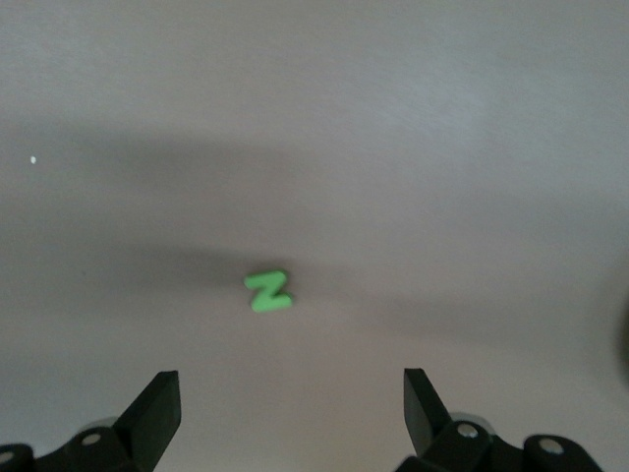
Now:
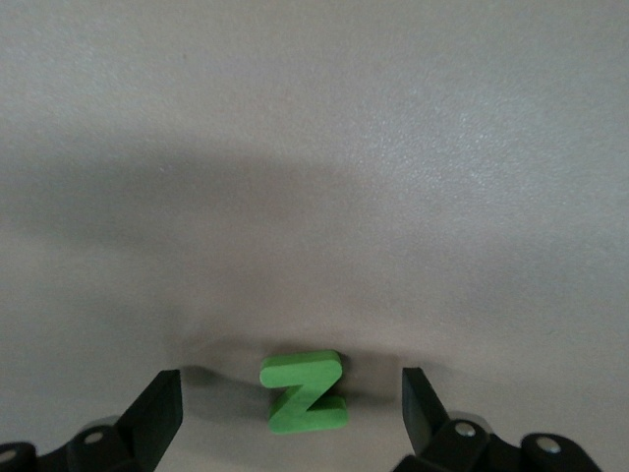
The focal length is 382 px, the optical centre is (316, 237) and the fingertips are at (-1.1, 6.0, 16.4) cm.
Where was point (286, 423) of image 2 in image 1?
[259, 305]
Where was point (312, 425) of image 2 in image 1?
[273, 305]
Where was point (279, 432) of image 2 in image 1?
[257, 309]
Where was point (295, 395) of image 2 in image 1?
[263, 290]
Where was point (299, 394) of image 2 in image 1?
[265, 290]
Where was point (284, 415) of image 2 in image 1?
[257, 301]
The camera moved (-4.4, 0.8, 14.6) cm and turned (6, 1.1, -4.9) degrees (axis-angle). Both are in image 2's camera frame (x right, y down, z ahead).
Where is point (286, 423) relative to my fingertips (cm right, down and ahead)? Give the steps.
In image 1: (259, 305)
Lens distortion: small
Without the rotation = (259, 305) rotated by (-6, -1.1, 4.9) degrees = (243, 342)
Shift in y = 342 - 423 = -81 px
Pixels from centre = 342 - 237 = 105 px
Depth = (focal length * move down - pixels from centre * move ahead) / shift = (382 * 0.8 - 105 * 14.6) / (-81) = (305.6 - 1533) / (-81) = -1227.4 / (-81) = 15.2 cm
Right of the camera = (x - centre x) * depth / focal length = (286 - 316) * 15.2 / 382 = -1.2 cm
Down from the camera = (y - centre y) * depth / focal length = (423 - 237) * 15.2 / 382 = 7.4 cm
From the fingertips = (right, down, depth) - fingertips = (-1.2, 7.4, 15.2) - (-1.1, 6.0, 16.4) = (-0.1, 1.4, -1.2) cm
If I closed now, would that point be between the fingertips? maybe
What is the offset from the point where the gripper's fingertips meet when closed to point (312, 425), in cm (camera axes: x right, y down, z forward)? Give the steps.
In image 1: (273, 305)
Lens distortion: small
Without the rotation = (273, 305) rotated by (-6, -1.1, 4.9) degrees = (257, 343)
Shift in y = 343 - 425 = -82 px
Pixels from centre = 343 - 237 = 106 px
Depth = (focal length * move down - pixels from centre * move ahead) / shift = (382 * 0.8 - 106 * 14.6) / (-82) = (305.6 - 1547.6) / (-82) = -1242 / (-82) = 15.1 cm
Right of the camera = (x - centre x) * depth / focal length = (312 - 316) * 15.1 / 382 = -0.2 cm
Down from the camera = (y - centre y) * depth / focal length = (425 - 237) * 15.1 / 382 = 7.4 cm
From the fingertips = (right, down, depth) - fingertips = (-0.2, 7.4, 15.1) - (-1.1, 6.0, 16.4) = (0.9, 1.4, -1.3) cm
If I closed now, would that point be between the fingertips? maybe
